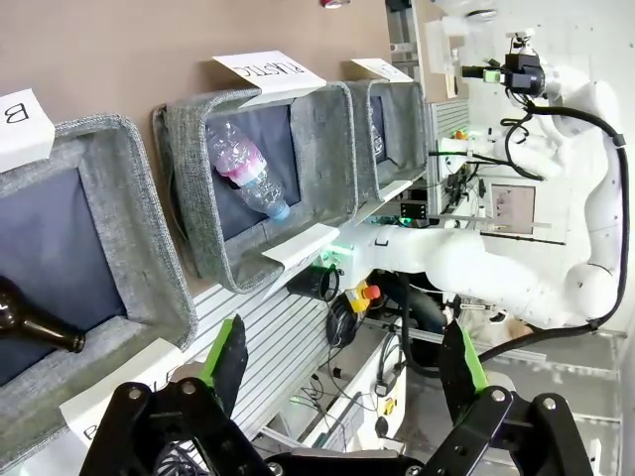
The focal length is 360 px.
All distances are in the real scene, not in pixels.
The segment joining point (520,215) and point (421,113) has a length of 144.1 centimetres.
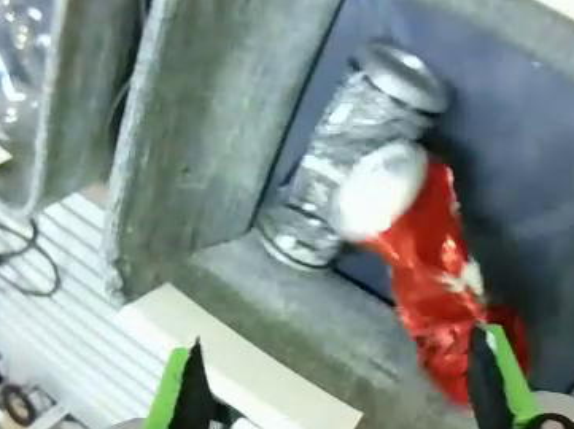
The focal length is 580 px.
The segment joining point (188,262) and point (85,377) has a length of 29.0 centimetres.
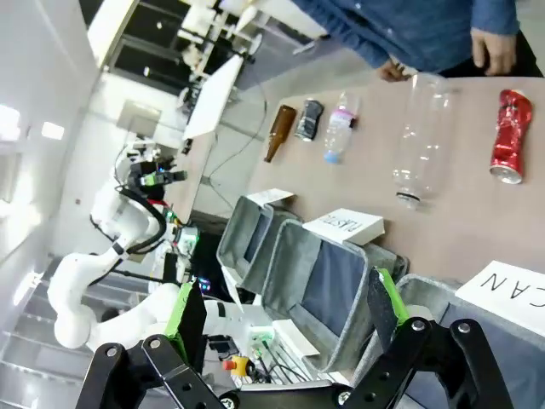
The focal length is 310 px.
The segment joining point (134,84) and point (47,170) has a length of 217.6 centimetres.
